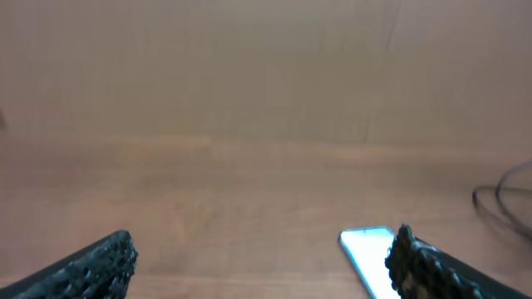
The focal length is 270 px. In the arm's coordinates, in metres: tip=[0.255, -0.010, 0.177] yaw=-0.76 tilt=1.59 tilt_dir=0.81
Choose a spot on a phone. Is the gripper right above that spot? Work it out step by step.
Phone: pixel (366, 252)
Spot straight below the gripper: below the picture
Gap right in the picture ≈ 0.141 m
Gap up in the picture ≈ 0.180 m
Picture right, in the arm's axes = (cos(yaw), sin(yaw)) = (cos(-0.76), sin(-0.76)) = (0.725, -0.689)
Picture up, in the arm's axes = (-sin(yaw), cos(yaw)) = (0.689, 0.725)
Move = gap right × picture right + gap up × picture up = 0.141 × (0.725, -0.689) + 0.180 × (0.689, 0.725) = (0.226, 0.033) m
New position = tip + move = (0.255, -0.010) + (0.226, 0.033) = (0.481, 0.023) m
Length of the move = √(0.226² + 0.033²) = 0.228 m
Lined up (within 0.02 m)? 0.228 ≥ 0.02, so no
